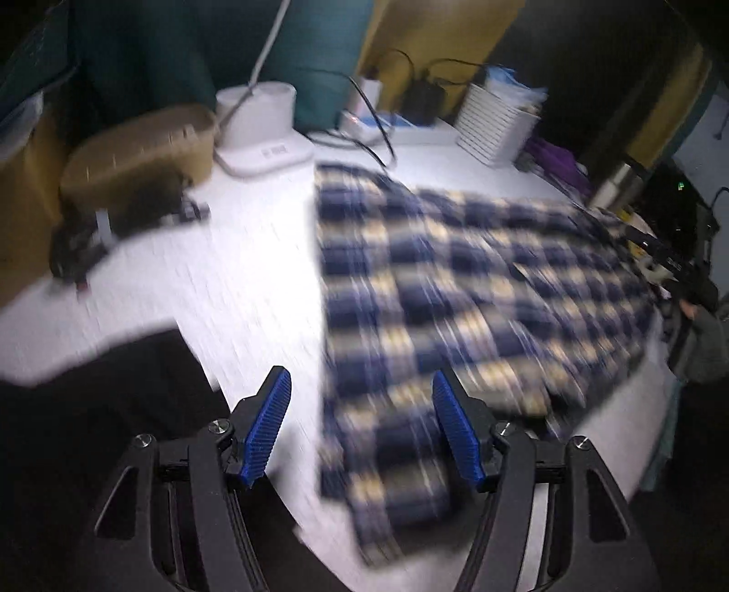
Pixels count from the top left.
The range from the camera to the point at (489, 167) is three hundred sixty-nine millimetres.
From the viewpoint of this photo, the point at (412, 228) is two hundred six millimetres away.
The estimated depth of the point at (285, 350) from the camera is one hundred forty-nine millimetres.
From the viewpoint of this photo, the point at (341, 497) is one hundred eight millimetres away.
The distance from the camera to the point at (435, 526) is one hundred four millimetres.
